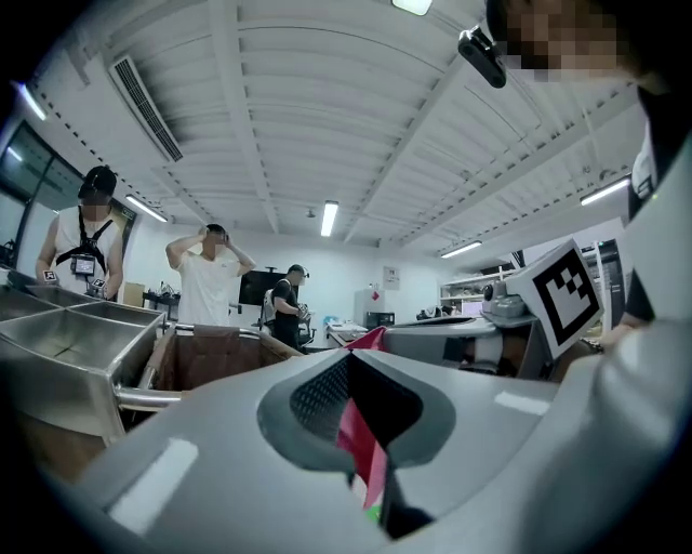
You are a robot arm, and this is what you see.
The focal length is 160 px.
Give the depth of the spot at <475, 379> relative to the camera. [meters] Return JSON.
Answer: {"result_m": 0.055}
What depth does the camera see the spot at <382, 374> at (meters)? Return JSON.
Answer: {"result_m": 0.075}
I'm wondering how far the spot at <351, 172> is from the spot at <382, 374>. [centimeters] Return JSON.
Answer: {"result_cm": 252.2}
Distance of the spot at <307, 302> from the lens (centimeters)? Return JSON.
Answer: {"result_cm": 340.5}
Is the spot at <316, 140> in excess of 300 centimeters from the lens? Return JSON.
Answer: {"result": false}
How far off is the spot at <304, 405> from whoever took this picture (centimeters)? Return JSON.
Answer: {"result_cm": 6.1}
